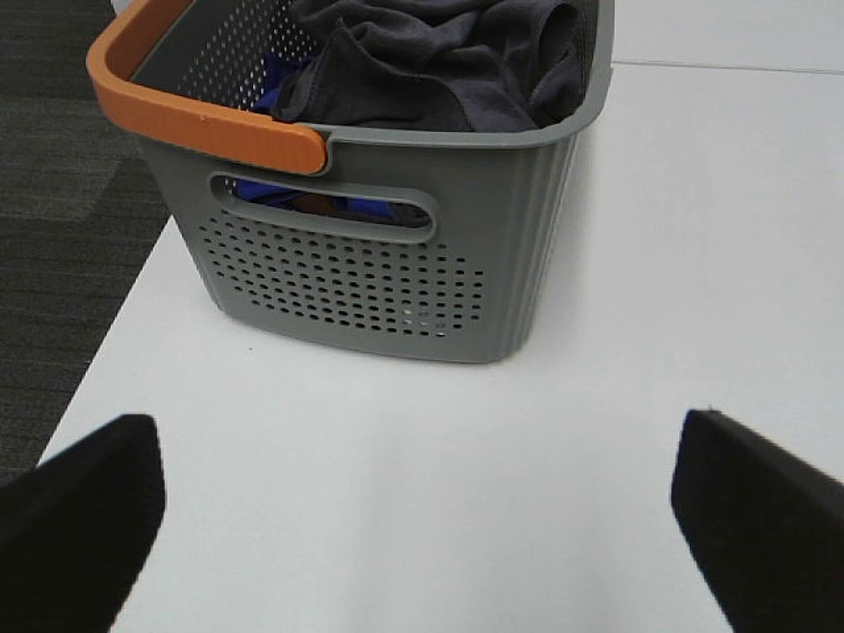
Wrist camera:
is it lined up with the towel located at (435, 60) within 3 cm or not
nope
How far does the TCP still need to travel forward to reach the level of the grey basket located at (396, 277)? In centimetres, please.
In the pointing direction, the distance still to close between the jaws and the grey basket located at (396, 277) is 25 cm.
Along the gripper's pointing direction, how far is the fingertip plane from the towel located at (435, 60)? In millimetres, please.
Projected onto the approach axis, the distance from the fingertips to the towel located at (435, 60) comes to 438 mm.
